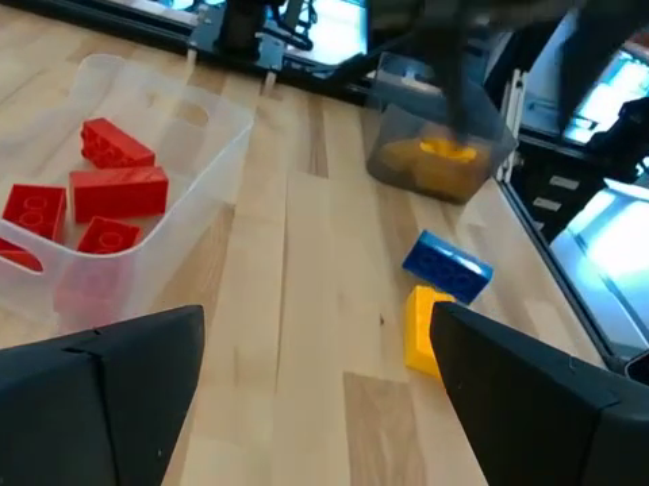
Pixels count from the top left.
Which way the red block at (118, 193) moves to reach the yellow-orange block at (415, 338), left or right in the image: right.
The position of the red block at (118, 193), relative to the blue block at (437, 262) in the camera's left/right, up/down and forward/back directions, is 24.4 centimetres to the left, 5.0 centimetres up and 5.6 centimetres back.
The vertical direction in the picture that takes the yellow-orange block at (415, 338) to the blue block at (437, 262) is up.
